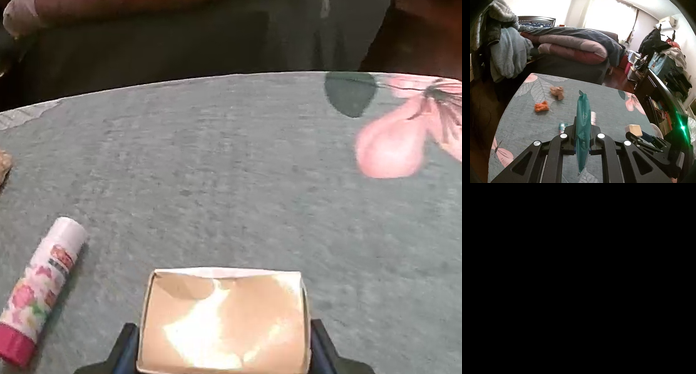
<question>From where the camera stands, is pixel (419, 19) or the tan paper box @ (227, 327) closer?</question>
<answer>tan paper box @ (227, 327)</answer>
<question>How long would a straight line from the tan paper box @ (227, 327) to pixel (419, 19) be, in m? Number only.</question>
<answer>2.232</answer>
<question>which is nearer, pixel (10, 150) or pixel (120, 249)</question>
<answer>pixel (120, 249)</answer>
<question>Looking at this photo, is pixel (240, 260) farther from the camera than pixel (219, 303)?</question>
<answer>Yes</answer>
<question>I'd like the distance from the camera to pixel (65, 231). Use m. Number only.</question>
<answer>0.201</answer>
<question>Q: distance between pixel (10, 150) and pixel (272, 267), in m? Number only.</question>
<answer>0.265</answer>
